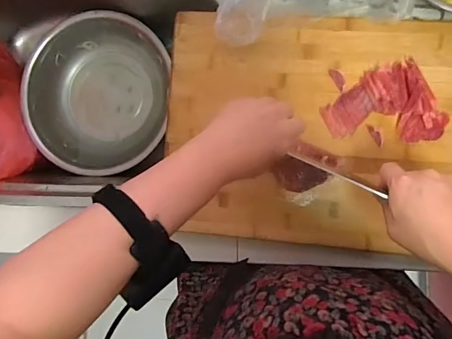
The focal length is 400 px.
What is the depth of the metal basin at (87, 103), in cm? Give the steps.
Edge pixels: (96, 10), (96, 176)
Actual span ≈ 33.8 cm
Span in pixels = 176 - 10 = 166 px
Depth = focal length × actual span / span in pixels = 400 × 33.8 / 166 = 81.4 cm
